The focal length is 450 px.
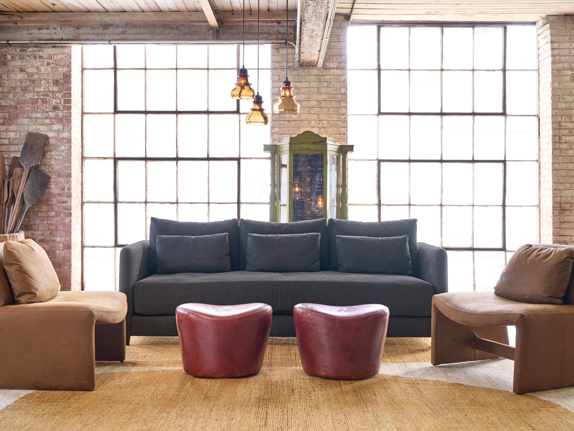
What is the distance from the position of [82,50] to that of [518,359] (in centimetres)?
596

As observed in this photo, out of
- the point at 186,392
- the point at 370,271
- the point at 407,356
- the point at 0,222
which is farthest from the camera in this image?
the point at 0,222

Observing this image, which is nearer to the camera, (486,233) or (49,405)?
(49,405)

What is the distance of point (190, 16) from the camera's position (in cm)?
553

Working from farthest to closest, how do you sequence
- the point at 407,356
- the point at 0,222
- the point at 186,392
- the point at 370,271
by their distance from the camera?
the point at 0,222 > the point at 370,271 > the point at 407,356 > the point at 186,392

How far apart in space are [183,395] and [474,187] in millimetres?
4614

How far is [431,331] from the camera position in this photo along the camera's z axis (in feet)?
10.4

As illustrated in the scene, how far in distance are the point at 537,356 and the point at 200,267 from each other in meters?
2.62

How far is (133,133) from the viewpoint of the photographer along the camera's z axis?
5.83m

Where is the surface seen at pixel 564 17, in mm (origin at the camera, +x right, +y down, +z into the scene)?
(3331, -2370, 5345)

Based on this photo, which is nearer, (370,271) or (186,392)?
(186,392)

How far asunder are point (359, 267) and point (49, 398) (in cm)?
248

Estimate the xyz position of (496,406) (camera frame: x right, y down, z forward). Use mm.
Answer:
(1125, 1024, 2392)

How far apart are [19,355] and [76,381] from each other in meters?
0.37

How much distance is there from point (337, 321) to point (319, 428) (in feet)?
2.32

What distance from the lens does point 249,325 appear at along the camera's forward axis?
9.05 feet

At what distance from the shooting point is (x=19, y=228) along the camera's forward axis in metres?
5.57

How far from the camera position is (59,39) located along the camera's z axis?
5481 millimetres

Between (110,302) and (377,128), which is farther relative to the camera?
(377,128)

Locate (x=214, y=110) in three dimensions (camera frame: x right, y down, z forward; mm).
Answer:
(-946, -1367, 5817)

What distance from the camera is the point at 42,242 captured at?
559 centimetres

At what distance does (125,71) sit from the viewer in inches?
229

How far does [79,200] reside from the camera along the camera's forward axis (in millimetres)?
5817
